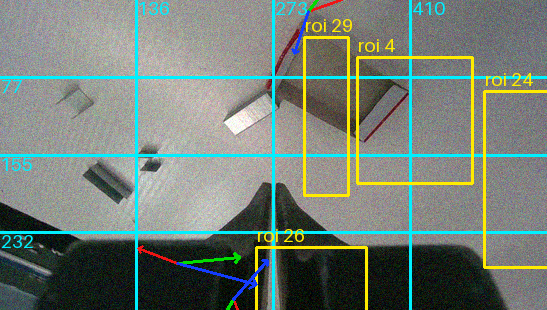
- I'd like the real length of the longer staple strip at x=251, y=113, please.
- 3.4 cm
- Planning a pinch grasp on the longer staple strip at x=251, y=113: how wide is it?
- 1.3 cm
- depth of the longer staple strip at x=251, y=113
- 17.1 cm
